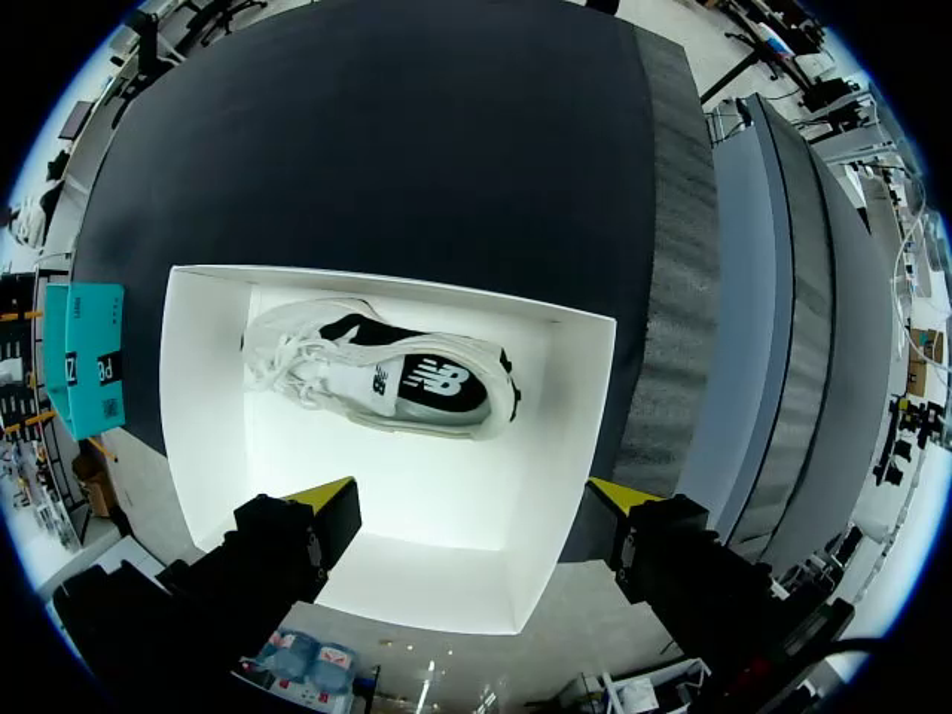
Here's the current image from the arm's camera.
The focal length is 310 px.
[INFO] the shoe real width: 87mm.
